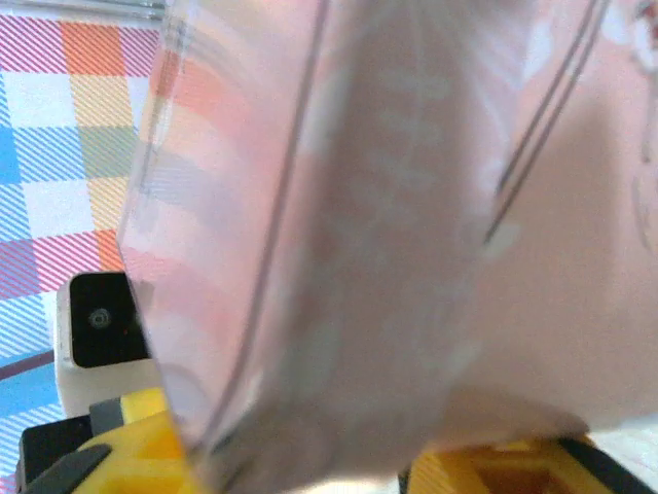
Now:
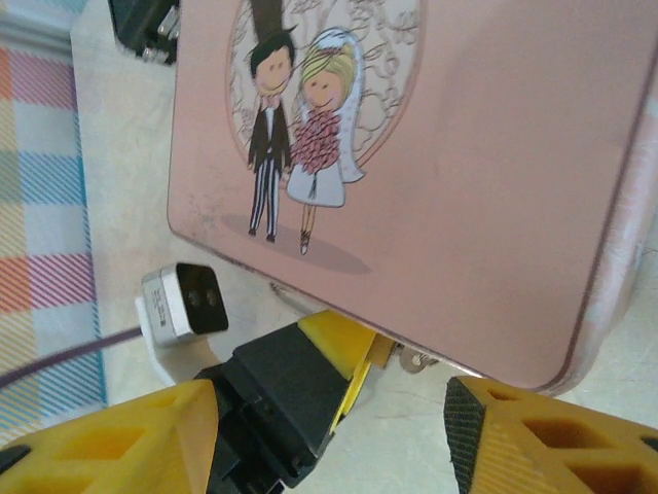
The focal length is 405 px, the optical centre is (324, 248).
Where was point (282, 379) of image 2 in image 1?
moved
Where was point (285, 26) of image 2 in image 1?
out of view
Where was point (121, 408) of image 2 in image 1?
on the gripper
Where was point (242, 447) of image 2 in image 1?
out of view
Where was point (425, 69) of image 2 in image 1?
out of view
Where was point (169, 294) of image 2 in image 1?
moved
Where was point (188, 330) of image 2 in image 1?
moved
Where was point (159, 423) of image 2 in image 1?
on the gripper
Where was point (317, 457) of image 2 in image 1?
moved
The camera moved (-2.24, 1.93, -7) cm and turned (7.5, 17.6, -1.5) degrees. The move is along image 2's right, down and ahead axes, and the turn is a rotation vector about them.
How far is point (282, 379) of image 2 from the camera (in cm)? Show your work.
Match in image 1: it moved, so can't triangulate
Depth ≈ 17.0 cm
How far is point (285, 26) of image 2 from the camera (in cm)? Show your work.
Match in image 1: out of view, so can't triangulate
Depth ≈ 17.6 cm
